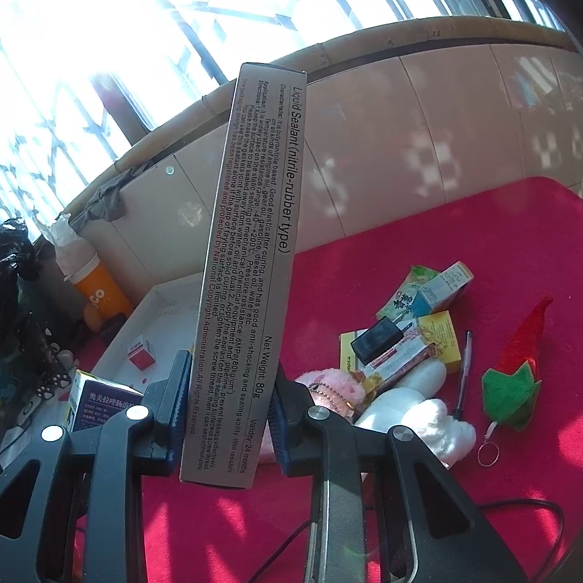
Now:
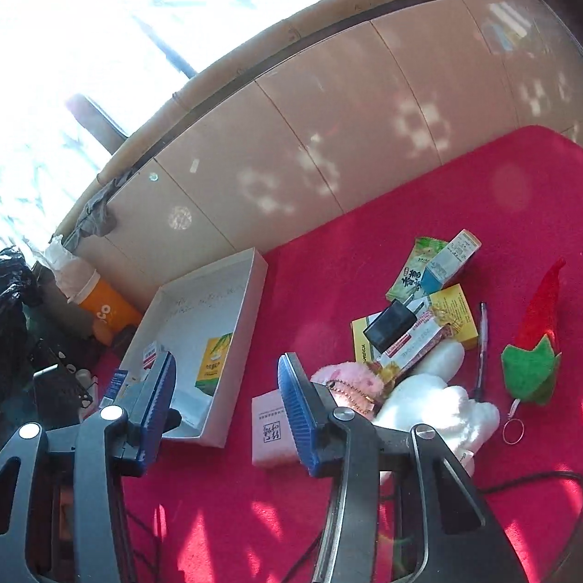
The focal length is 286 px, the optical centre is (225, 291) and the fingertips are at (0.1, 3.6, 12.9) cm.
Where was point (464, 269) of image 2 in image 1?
[454, 298]
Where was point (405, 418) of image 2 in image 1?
[384, 424]
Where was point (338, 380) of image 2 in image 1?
[321, 384]
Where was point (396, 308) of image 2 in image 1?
[384, 324]
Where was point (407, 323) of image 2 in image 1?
[394, 338]
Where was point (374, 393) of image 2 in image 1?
[355, 401]
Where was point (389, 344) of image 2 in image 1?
[374, 356]
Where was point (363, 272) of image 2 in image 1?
[356, 292]
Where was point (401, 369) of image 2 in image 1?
[384, 380]
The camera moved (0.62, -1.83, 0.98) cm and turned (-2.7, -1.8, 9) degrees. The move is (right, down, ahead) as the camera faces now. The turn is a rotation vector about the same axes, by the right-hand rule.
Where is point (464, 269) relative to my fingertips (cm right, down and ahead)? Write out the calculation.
Match in image 1: (454, 298)
Lens distortion: large, but it mostly cancels out here
Without the rotation = (454, 298) rotated by (2.7, 1.8, -9) degrees = (467, 247)
Parallax in y = 247 - 269 = -22 px
Pixels from centre = 247 - 291 = -44 px
Depth = (focal length × move down - pixels from centre × move ahead) / parallax = (286 × (-1.83) - (-44) × 0.98) / (-22) = (-523.38 - (-43.12)) / (-22) = -480.26 / (-22) = 21.8 cm
Right of the camera ≈ 24.6 cm
Down from the camera ≈ -2.2 cm
From the fingertips = (right, down, depth) - fingertips = (24.6, -2.2, 21.8) - (0.1, 3.6, 12.9) = (24.5, -5.8, 8.9) cm
Is that point where the fingertips would close? no
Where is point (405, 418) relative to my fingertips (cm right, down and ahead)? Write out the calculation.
Match in image 1: (384, 424)
Lens distortion: too large to triangulate
Depth ≈ 14.8 cm
Right of the camera ≈ 11.9 cm
Down from the camera ≈ 8.4 cm
From the fingertips = (right, down, depth) - fingertips = (11.9, 8.4, 14.8) - (0.1, 3.6, 12.9) = (11.8, 4.8, 1.9) cm
Is that point where the fingertips would close? no
